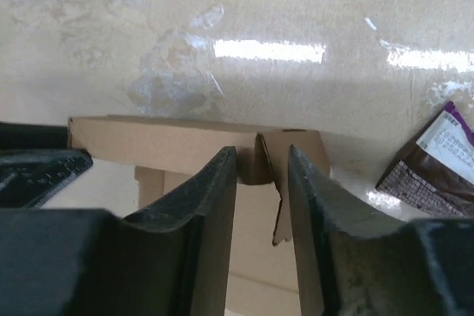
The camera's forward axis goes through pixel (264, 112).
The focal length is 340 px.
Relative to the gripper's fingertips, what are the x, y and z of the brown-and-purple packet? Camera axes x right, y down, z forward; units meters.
(0.094, 0.013, 0.019)
